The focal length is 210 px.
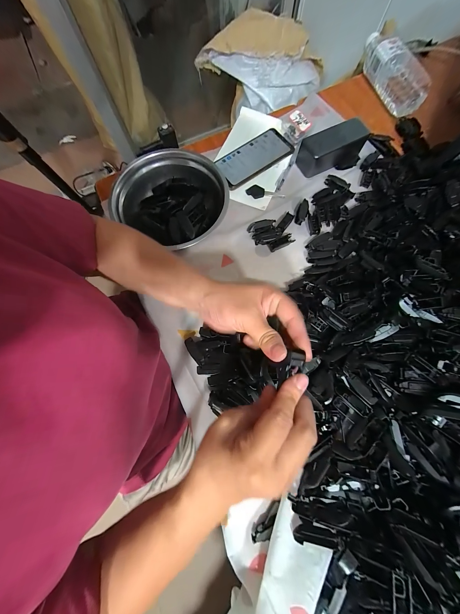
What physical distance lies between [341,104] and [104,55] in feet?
2.941

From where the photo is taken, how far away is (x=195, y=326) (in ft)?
1.186

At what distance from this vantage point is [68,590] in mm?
174

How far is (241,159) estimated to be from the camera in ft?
1.421

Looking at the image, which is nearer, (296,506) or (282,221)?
(296,506)

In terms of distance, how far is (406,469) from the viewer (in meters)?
0.247

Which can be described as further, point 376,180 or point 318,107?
point 318,107

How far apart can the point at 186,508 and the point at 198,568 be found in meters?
0.994

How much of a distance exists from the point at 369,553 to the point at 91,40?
57.24 inches

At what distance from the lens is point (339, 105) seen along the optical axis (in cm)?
47.6

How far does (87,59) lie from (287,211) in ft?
3.353

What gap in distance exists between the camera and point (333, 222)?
1.298 feet

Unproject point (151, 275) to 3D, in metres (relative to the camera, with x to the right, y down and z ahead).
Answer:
(-0.094, -0.038, 0.247)

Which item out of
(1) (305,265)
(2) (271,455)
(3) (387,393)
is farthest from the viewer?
(1) (305,265)

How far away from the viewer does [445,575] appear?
0.216 metres

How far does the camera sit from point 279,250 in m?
0.390

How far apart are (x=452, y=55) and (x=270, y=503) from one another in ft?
3.139

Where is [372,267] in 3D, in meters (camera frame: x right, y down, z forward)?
(0.236, -0.065, 0.344)

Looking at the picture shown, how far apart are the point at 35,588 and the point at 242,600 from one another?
0.291 metres

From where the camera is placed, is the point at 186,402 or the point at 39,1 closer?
the point at 186,402

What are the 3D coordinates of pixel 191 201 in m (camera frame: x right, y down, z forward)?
(-0.071, -0.195, 0.383)

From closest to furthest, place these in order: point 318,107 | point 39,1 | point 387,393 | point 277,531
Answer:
point 277,531 → point 387,393 → point 318,107 → point 39,1

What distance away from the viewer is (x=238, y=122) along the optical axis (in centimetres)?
45.2
